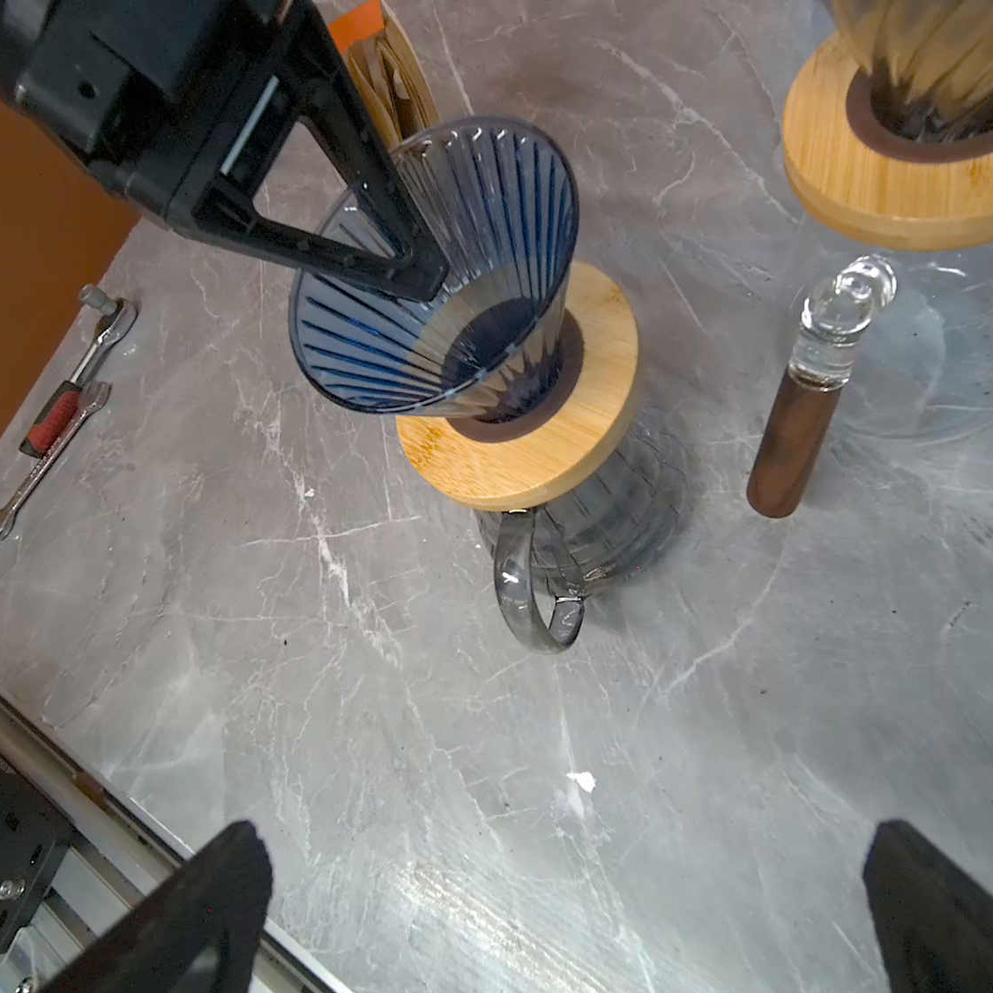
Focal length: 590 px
**Question:** Would the blue dripper at <480, 211> take up less of the picture if it were relocated to the paper filters at <391, 84>'s position?
**Answer:** yes

**Question:** If the paper filters at <391, 84> were moved to the opposite side of the gripper, would it then be to the left of the gripper from the camera's view?
**Answer:** no

